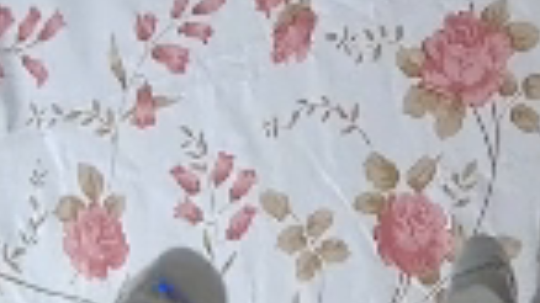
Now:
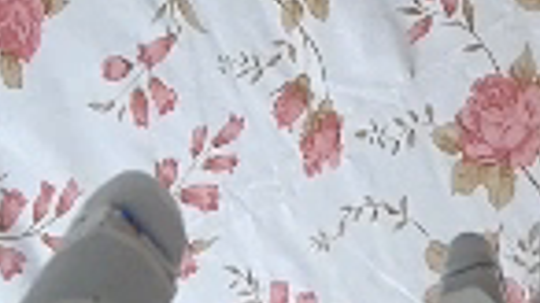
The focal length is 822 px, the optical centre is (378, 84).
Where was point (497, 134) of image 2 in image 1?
[457, 69]
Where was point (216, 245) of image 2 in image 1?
[176, 105]
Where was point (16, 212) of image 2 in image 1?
[3, 28]
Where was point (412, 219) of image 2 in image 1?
[359, 127]
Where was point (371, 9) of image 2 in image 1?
out of view
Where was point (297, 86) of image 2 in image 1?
out of view
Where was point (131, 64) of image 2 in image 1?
out of view
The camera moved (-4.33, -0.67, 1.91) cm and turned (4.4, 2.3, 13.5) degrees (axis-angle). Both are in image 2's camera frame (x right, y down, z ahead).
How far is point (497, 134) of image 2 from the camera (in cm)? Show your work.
Match in image 1: (457, 69)
Lens distortion: small
Corrected for the turn = (457, 69) rotated by (-4.4, -2.3, -13.5) degrees = (426, 117)
Parallax in x = 426 - 497 = -71 px
Pixels from centre = 426 - 378 = 48 px
Depth = (focal length * move right - pixels from centre * move ahead) / parallax = (822 * (-4.33) - 48 * 1.91) / (-71) = (-3559.26 - 91.68) / (-71) = -3650.94 / (-71) = 51.4 cm
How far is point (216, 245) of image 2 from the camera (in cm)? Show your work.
Match in image 1: (176, 105)
Lens distortion: small, but non-square pixels can throw off triangulation
Depth ≈ 54.0 cm
